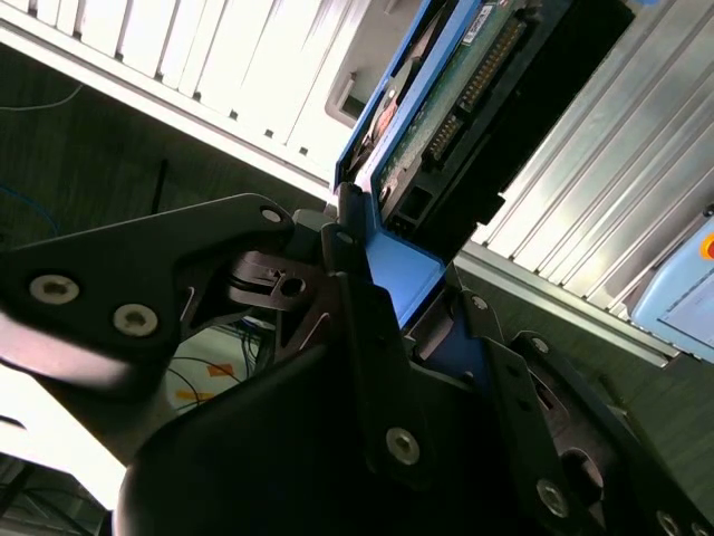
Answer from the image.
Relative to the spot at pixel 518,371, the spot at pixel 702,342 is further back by 46 centimetres.
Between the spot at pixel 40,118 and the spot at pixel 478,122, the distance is 154 centimetres.
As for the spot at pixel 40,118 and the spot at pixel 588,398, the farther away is the spot at pixel 40,118.
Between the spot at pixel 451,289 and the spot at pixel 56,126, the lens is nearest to the spot at pixel 451,289.
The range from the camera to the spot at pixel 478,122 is 12 centimetres.
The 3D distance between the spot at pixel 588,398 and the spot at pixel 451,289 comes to 5 centimetres.
